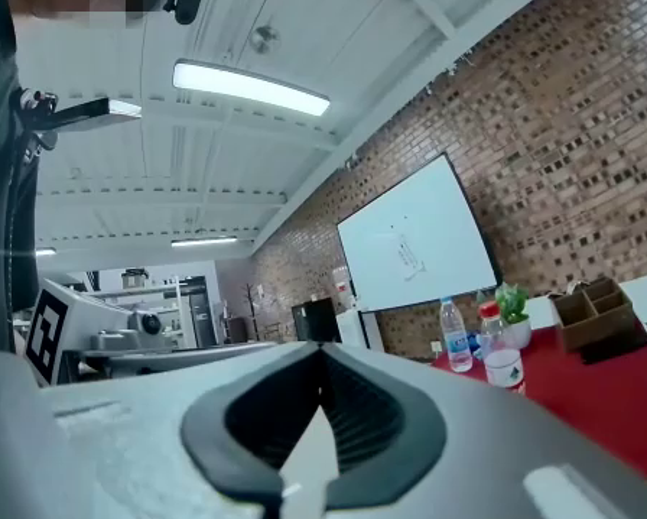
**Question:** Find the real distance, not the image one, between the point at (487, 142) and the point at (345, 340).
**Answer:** 217.9 centimetres

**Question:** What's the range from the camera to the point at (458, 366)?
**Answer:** 56.1 centimetres

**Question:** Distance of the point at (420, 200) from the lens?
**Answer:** 141.3 centimetres

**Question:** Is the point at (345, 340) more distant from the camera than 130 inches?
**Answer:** no

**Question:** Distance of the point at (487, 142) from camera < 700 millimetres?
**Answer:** no

